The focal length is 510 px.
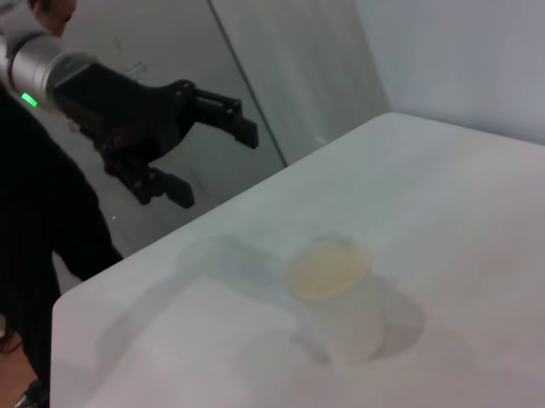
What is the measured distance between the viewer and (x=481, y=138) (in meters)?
0.648

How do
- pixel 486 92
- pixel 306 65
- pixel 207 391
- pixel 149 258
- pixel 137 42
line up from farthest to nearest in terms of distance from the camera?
pixel 137 42 > pixel 306 65 > pixel 149 258 > pixel 486 92 > pixel 207 391

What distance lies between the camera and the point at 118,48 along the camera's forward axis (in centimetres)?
129.4

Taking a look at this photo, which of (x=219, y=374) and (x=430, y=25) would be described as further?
(x=430, y=25)

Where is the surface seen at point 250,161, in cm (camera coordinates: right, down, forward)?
(-7.6, -12.0, 142.0)

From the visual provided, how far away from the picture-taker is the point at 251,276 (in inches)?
22.78

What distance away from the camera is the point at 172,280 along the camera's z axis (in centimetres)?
63.8

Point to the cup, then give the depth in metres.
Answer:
[336,293], 0.372 metres

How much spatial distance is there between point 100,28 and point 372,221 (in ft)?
3.244

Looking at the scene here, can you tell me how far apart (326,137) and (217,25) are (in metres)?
0.420

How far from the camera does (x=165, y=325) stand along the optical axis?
561 mm

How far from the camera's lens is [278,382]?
1.398 feet

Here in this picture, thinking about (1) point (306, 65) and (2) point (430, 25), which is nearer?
(2) point (430, 25)

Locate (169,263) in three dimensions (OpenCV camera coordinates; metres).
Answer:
(-0.143, 0.076, 0.681)

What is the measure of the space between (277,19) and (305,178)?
444 millimetres

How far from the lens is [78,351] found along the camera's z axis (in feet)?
1.912

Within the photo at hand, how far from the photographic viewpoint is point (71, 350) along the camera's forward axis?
58.9 cm

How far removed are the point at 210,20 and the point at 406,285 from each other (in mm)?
1015
